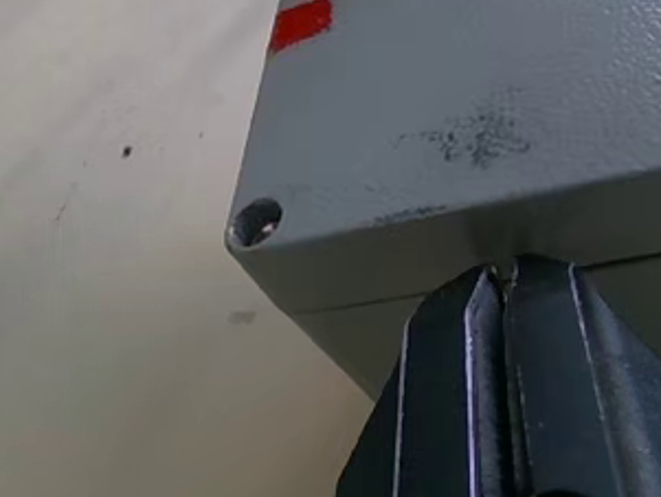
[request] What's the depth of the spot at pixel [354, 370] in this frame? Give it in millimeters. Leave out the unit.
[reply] 134
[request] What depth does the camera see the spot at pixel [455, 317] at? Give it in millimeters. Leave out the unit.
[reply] 92
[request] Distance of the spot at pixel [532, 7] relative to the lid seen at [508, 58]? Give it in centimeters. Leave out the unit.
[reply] 1.0
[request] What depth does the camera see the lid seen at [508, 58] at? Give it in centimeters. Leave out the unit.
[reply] 10.7
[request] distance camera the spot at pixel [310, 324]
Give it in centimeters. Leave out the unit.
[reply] 12.4
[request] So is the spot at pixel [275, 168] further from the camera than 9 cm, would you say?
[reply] Yes.
